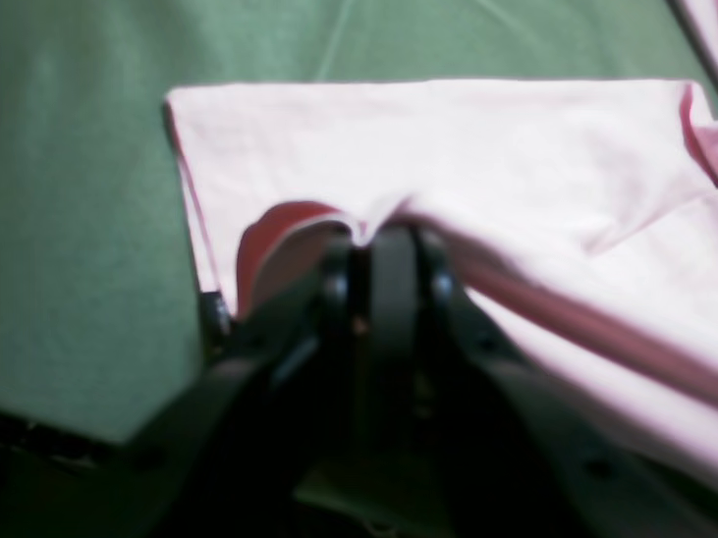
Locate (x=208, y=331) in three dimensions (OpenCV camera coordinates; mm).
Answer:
(-49, 21, 175)

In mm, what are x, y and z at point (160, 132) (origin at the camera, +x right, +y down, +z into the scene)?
(-64, -44, 177)

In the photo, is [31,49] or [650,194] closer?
[31,49]

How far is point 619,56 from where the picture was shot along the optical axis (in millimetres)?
250

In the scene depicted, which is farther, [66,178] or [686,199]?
[686,199]

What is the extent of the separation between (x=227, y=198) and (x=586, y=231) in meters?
0.133

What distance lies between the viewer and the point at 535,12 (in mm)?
237

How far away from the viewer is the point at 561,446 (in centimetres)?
6.5

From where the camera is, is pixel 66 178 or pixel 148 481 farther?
pixel 66 178

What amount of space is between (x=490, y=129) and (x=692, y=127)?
0.341ft

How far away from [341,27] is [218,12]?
44 millimetres

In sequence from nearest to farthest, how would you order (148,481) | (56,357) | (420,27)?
(148,481)
(56,357)
(420,27)

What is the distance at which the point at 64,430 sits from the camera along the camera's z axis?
159 millimetres

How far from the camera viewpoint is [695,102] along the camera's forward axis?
24.4cm

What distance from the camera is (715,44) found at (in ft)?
0.869

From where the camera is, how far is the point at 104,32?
0.176m

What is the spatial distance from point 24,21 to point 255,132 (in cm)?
7.6

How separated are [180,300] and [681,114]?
229 mm

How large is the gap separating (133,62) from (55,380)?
0.103 meters

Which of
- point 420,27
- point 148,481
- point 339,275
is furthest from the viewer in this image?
point 420,27

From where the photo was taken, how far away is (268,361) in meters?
0.081

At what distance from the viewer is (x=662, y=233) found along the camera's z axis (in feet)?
0.711

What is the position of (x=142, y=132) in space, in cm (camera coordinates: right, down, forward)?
(-6.9, -4.4, 17.6)
